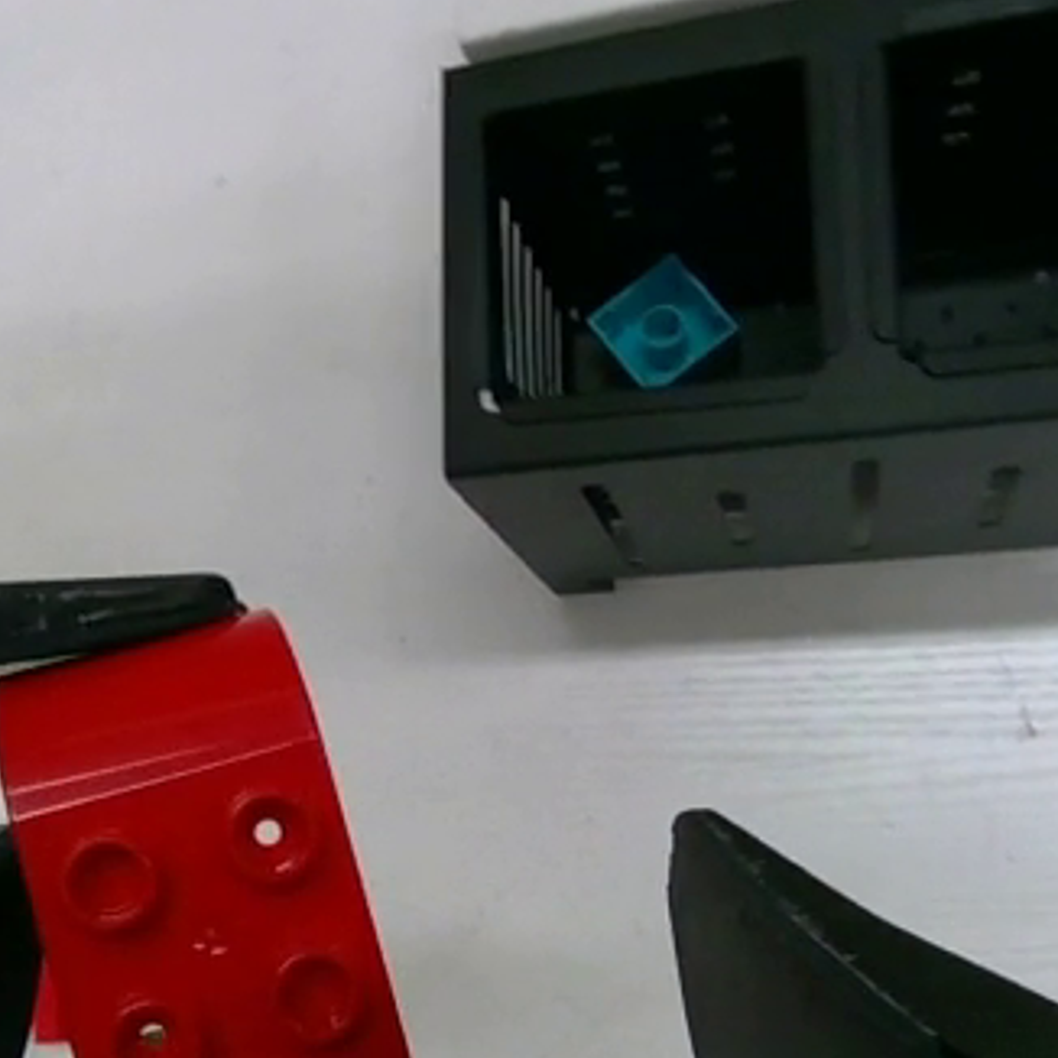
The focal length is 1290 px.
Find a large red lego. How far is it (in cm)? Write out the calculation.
Position in the image: (209, 923)
Opposite edges: (44, 969), (363, 879)
Apparent span = √((363 − 44)² + (969 − 879)²) = 331 px
Real span ≈ 3.2 cm
Distance from the camera = focal length × real span ÷ apparent span = 1290 × 3.2 ÷ 331 = 12.5 cm
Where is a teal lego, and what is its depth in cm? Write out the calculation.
Position in the image: (663, 322)
Opposite edges: (619, 361), (708, 290)
Apparent span = √((708 − 619)² + (361 − 290)²) = 114 px
Real span ≈ 3.2 cm
Distance from the camera = focal length × real span ÷ apparent span = 1290 × 3.2 ÷ 114 = 36.2 cm
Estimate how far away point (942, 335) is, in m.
0.370
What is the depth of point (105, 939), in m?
0.124
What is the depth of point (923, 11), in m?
0.279
